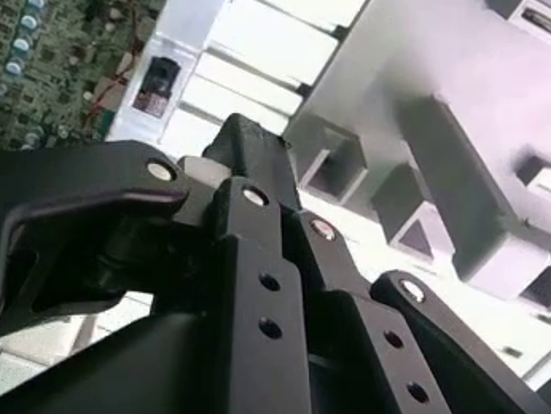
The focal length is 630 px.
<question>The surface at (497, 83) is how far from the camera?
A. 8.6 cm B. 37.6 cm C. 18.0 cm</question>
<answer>B</answer>
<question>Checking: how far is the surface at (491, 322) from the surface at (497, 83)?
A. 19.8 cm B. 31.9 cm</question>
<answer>A</answer>
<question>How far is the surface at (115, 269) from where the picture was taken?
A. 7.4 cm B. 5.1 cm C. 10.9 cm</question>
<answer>C</answer>
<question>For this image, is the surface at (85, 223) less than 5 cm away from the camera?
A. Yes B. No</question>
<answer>B</answer>
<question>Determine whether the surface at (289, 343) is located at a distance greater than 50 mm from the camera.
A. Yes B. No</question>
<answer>A</answer>
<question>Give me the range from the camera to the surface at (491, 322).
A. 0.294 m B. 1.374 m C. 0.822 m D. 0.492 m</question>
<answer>D</answer>
